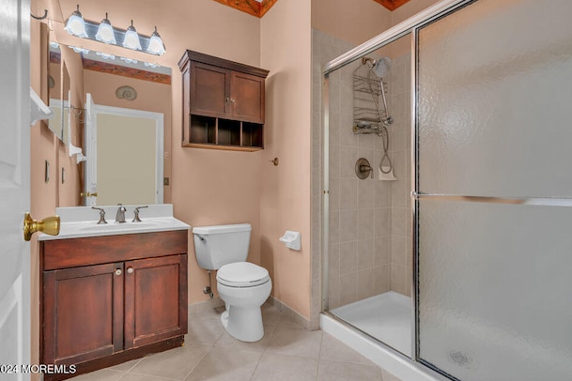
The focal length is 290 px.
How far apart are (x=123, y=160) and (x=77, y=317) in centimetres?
108

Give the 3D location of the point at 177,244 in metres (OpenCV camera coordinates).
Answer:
(-0.70, 0.35, 1.89)

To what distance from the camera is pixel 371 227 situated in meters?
2.61

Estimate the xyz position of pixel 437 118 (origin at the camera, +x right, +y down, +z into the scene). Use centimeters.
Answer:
(81, -39, 158)

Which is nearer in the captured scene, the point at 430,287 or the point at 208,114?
the point at 430,287

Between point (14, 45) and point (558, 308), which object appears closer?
point (14, 45)

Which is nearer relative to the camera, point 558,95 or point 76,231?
point 558,95

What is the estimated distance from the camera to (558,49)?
1252mm

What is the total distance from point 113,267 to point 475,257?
1967 mm

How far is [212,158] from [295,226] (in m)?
0.93

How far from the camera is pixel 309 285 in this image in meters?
2.24

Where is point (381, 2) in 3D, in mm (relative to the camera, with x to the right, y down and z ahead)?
(880, -1731, 2677)

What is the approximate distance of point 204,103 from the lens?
89.4 inches

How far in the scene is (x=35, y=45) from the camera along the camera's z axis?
1367mm

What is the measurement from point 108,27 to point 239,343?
240 centimetres

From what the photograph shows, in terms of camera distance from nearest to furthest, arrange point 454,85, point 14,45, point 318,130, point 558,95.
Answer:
point 14,45 → point 558,95 → point 454,85 → point 318,130

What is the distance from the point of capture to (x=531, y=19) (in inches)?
52.1

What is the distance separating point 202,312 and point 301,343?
0.92m

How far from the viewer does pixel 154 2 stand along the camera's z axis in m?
2.27

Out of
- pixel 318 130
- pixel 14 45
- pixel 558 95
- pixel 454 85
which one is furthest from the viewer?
pixel 318 130

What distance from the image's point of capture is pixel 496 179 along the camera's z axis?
1.41 m

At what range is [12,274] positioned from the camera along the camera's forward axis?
22.4 inches

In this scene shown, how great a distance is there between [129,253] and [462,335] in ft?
6.14
